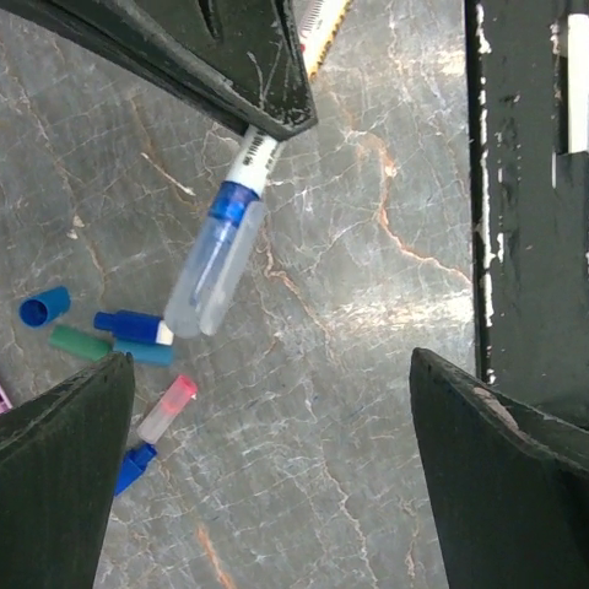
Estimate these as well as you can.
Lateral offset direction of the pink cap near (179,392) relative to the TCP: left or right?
left
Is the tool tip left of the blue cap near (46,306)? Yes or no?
no
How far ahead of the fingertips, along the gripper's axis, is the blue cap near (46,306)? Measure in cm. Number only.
7.7
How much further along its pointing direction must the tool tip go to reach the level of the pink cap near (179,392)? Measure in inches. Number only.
2.4
